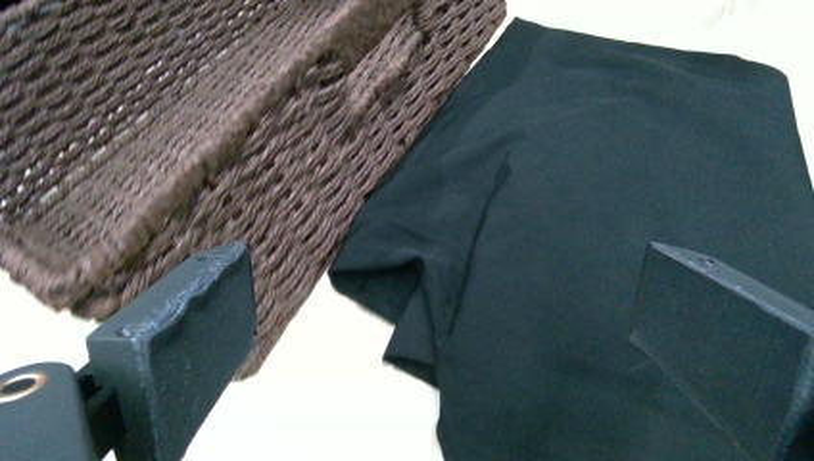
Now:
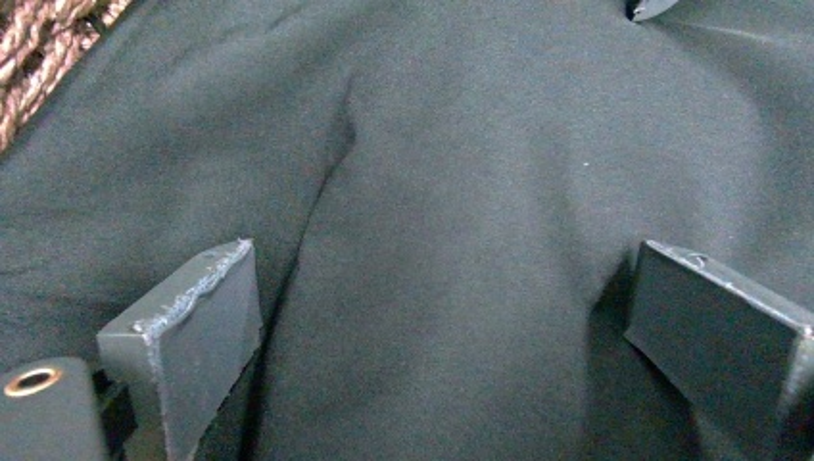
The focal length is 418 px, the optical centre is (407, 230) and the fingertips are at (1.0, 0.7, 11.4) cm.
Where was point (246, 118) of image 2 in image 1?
[468, 167]
